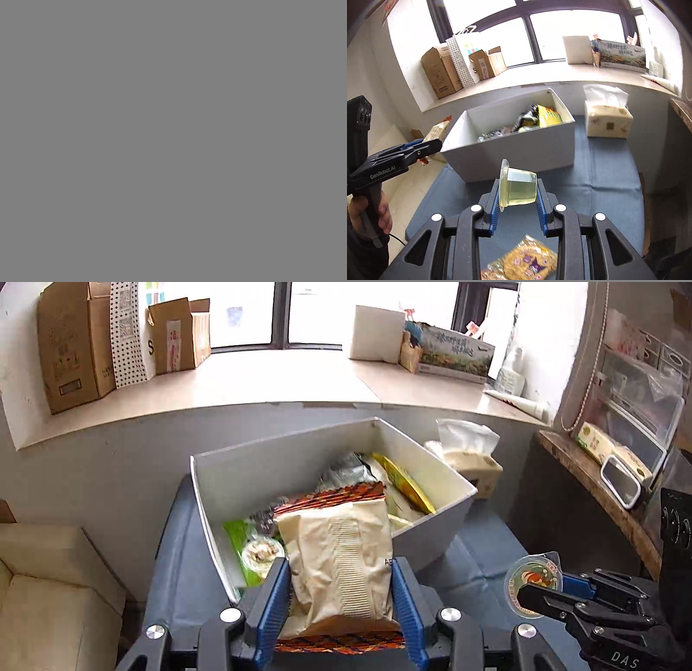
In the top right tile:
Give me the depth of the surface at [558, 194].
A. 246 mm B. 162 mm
A

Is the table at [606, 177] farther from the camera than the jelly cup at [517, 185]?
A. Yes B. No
A

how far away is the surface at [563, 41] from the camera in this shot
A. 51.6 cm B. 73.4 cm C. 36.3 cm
A

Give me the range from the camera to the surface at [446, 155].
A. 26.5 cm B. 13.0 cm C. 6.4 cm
A

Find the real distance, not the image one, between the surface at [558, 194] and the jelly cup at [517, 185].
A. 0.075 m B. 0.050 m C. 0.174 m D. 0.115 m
C

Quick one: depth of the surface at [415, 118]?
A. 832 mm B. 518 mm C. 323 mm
A

